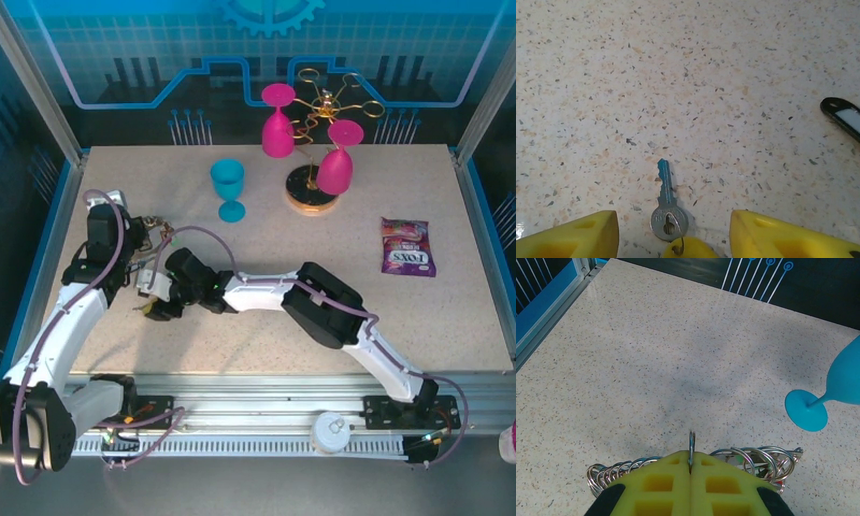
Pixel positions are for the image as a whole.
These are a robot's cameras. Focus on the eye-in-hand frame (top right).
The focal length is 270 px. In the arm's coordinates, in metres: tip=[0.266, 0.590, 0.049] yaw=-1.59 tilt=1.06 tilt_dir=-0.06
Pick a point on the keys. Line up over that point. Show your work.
Keys: pixel (667, 207)
Going straight down, the gripper lands at: (669, 242)
Error right in the image ≈ 0.000 m
Error up in the image ≈ 0.015 m
Image right, in the arm's axes = (cos(yaw), sin(yaw)) = (cos(-1.59), sin(-1.59)) = (-0.019, -1.000)
Image up, in the arm's axes = (-sin(yaw), cos(yaw)) = (1.000, -0.019)
Move = error right × image right + error up × image up = 0.000 × (-0.019, -1.000) + 0.015 × (1.000, -0.019) = (0.015, 0.000) m
New position = tip + move = (0.266, 0.590) + (0.015, 0.000) = (0.281, 0.590) m
Distance to move = √(0.015² + 0.000²) = 0.015 m
Already lined up (within 0.02 m)? 0.015 < 0.02, so yes
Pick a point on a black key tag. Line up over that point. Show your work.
Black key tag: pixel (857, 122)
Going straight down, the gripper lands at: (669, 242)
Error right in the image ≈ 0.111 m
Error up in the image ≈ 0.065 m
Image right, in the arm's axes = (cos(yaw), sin(yaw)) = (cos(-1.59), sin(-1.59)) = (-0.019, -1.000)
Image up, in the arm's axes = (-sin(yaw), cos(yaw)) = (1.000, -0.019)
Move = error right × image right + error up × image up = 0.111 × (-0.019, -1.000) + 0.065 × (1.000, -0.019) = (0.063, -0.112) m
New position = tip + move = (0.266, 0.590) + (0.063, -0.112) = (0.329, 0.478) m
Distance to move = √(0.063² + (-0.112)²) = 0.129 m
Already lined up (within 0.02 m)? 0.129 ≥ 0.02, so no
